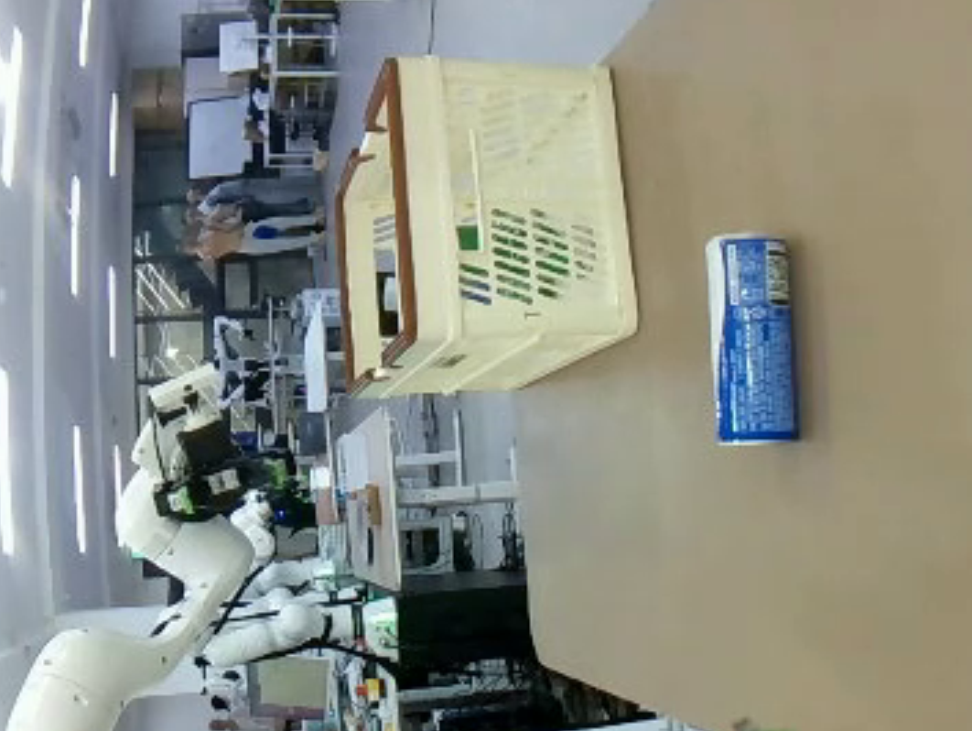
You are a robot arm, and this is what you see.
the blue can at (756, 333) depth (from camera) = 594 millimeters.
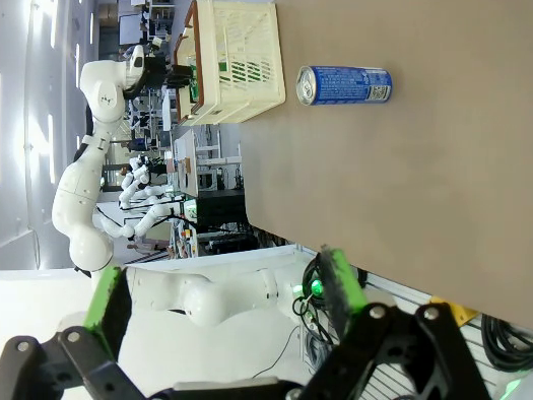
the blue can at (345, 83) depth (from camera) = 462 millimeters.
